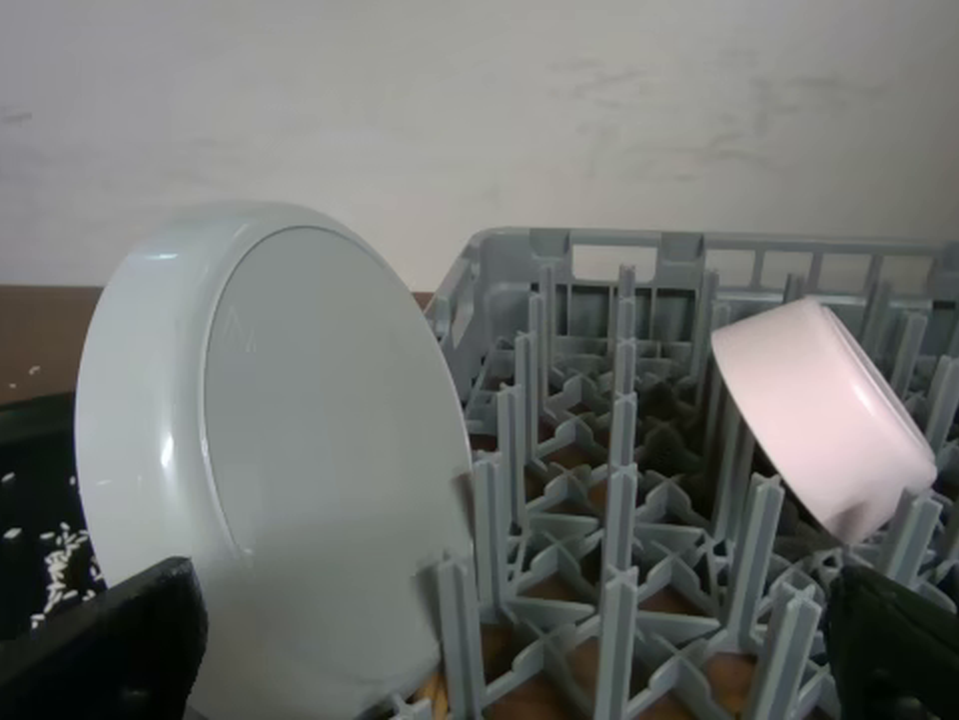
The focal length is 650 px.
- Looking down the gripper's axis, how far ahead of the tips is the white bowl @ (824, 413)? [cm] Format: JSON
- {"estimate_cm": 16.8}
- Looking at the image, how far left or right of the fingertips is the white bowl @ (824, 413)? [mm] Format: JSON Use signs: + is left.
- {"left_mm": -133}
